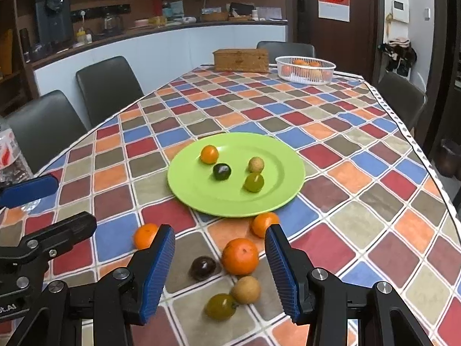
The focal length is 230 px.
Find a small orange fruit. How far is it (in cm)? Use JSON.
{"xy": [240, 253], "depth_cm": 22.5}
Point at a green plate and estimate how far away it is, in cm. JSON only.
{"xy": [190, 178], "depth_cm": 36.6}
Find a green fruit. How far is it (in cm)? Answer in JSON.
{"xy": [221, 307], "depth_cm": 18.5}
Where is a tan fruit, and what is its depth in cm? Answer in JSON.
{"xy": [246, 290], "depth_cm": 19.8}
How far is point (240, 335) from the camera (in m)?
0.18
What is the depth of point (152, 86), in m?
1.54
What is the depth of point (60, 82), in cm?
85.8
